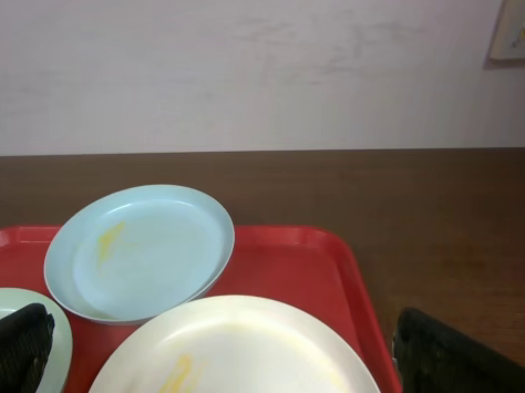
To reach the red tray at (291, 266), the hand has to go right.
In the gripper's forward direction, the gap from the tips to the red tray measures 229 mm.
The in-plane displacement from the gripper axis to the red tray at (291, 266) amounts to 71 mm to the right and 148 mm down.
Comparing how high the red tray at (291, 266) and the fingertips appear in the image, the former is higher.
